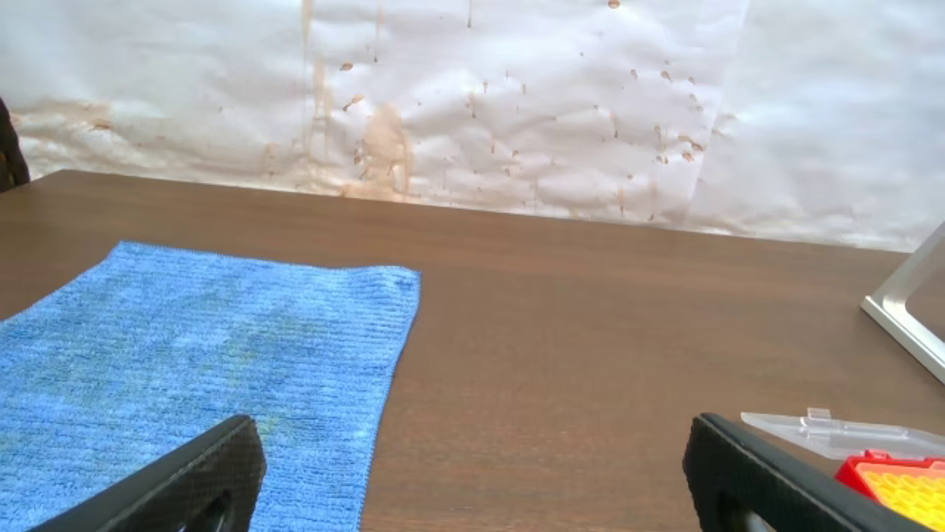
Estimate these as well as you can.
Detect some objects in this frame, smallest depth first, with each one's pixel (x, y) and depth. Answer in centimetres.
red and yellow box: [914, 489]; 23.0 cm
clear plastic case: [817, 432]; 33.1 cm
blue towel: [151, 348]; 34.9 cm
silver metal stand: [888, 305]; 46.8 cm

